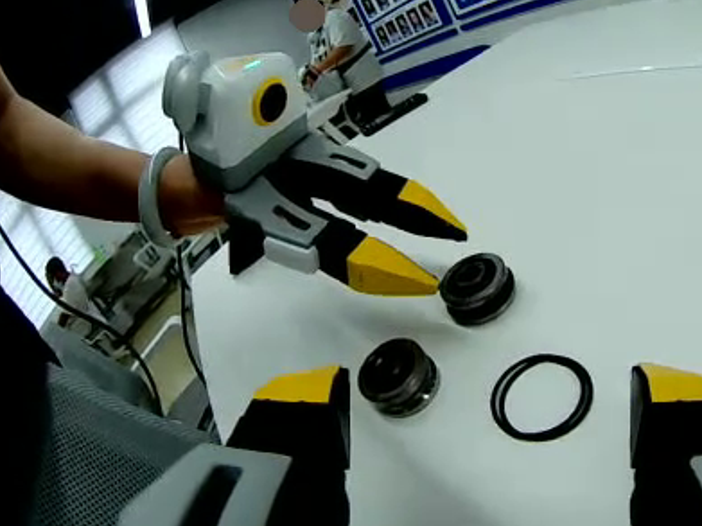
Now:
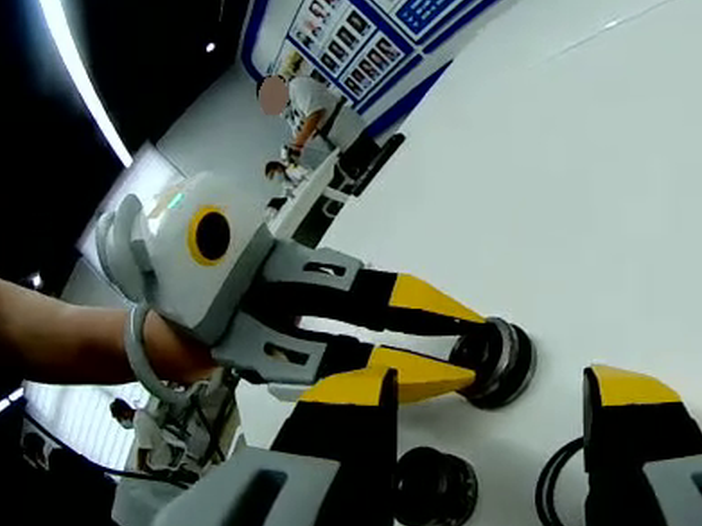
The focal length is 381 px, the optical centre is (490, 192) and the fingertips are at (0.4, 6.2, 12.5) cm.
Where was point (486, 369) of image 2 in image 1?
[472, 288]
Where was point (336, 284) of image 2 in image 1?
[356, 173]
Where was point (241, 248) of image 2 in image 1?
[286, 123]
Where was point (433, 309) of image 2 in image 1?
[432, 210]
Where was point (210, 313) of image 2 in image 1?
[244, 163]
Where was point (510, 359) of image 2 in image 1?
[496, 289]
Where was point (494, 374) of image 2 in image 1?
[479, 294]
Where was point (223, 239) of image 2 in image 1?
[279, 108]
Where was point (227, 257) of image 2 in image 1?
[275, 124]
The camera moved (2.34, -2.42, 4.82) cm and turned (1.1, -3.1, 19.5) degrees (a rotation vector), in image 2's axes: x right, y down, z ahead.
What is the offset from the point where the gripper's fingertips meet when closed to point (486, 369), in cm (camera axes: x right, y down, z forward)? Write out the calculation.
Same point in image 1: (472, 288)
Lens distortion: too large to triangulate
Depth by eye ≈ 15.3 cm
Right of the camera ≈ -0.1 cm
Down from the camera ≈ 7.7 cm
From the fingertips = (right, down, depth) − fingertips = (-0.1, 7.7, 15.3) − (0.4, 6.2, 12.5) = (-0.5, 1.5, 2.8) cm
Would closing now pinch that exact spot? no
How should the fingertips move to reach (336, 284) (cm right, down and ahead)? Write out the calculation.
Same point in image 1: (356, 173)
Lens distortion: too large to triangulate
Depth by eye ≈ 17.5 cm
Right of the camera ≈ -7.7 cm
Down from the camera ≈ 4.6 cm
From the fingertips = (right, down, depth) − fingertips = (-7.7, 4.6, 17.5) − (0.4, 6.2, 12.5) = (-8.1, -1.6, 5.0) cm
Would closing now pinch that exact spot? no
